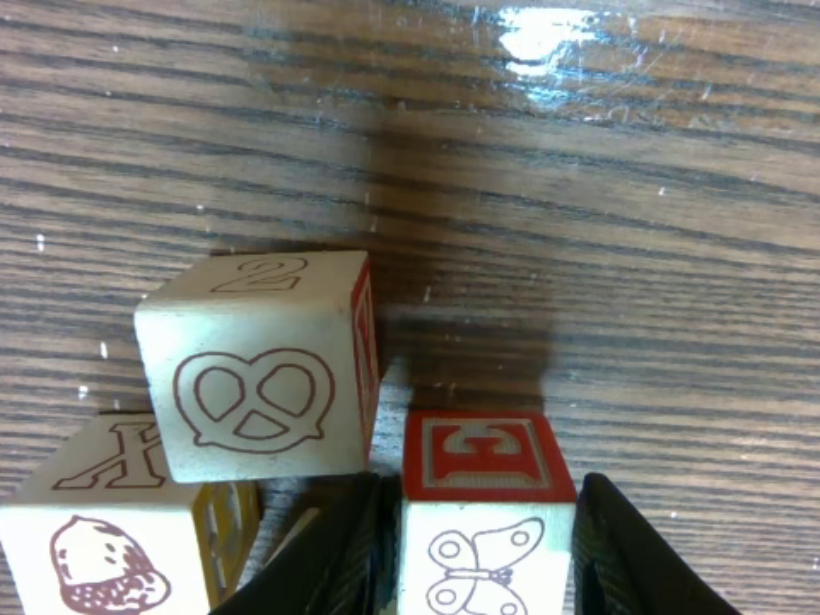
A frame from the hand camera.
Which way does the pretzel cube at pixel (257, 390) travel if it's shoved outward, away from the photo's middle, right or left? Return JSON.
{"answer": "left"}
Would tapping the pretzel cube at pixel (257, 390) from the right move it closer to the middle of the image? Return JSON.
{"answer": "no"}
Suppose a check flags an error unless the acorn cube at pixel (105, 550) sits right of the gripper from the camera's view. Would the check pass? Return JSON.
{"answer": "no"}
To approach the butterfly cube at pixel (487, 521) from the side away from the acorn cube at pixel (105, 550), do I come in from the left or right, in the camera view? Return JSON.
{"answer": "right"}
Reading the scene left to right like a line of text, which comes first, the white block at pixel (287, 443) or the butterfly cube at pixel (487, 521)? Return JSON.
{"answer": "the white block"}
